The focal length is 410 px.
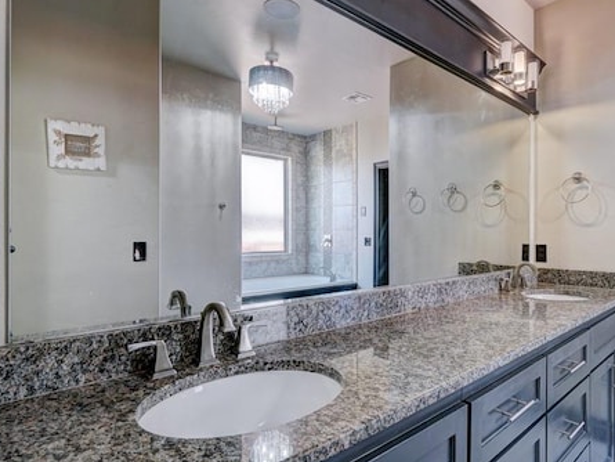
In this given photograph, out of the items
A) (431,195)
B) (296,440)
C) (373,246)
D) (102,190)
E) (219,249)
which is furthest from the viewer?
(431,195)

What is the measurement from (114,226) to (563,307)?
1.70 metres

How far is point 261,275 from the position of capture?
1263mm

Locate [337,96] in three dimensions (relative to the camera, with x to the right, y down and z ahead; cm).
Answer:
(12, -49, 151)

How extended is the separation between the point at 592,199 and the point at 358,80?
162 centimetres

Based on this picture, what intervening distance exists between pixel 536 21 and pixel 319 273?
2.29 meters

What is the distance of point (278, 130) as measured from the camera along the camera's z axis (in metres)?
1.33

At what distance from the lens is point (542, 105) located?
2.44 meters

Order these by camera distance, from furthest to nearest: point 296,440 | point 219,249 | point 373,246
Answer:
point 373,246, point 219,249, point 296,440

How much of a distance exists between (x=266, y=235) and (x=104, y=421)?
657 millimetres

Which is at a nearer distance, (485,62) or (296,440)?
(296,440)

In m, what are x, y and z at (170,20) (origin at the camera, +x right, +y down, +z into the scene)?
(-0.35, -0.54, 1.12)

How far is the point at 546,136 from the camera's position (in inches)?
95.4

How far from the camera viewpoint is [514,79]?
7.11 feet

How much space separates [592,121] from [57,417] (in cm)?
272

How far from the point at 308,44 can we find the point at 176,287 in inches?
34.6

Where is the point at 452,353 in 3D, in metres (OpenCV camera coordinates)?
(0.40, 0.34, 1.08)

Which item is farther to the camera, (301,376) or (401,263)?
(401,263)

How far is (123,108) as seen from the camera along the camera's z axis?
3.38 ft

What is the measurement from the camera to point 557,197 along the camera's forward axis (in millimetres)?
2364

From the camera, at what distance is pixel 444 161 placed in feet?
6.59

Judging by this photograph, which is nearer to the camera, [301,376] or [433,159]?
[301,376]

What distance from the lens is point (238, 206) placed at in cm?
123
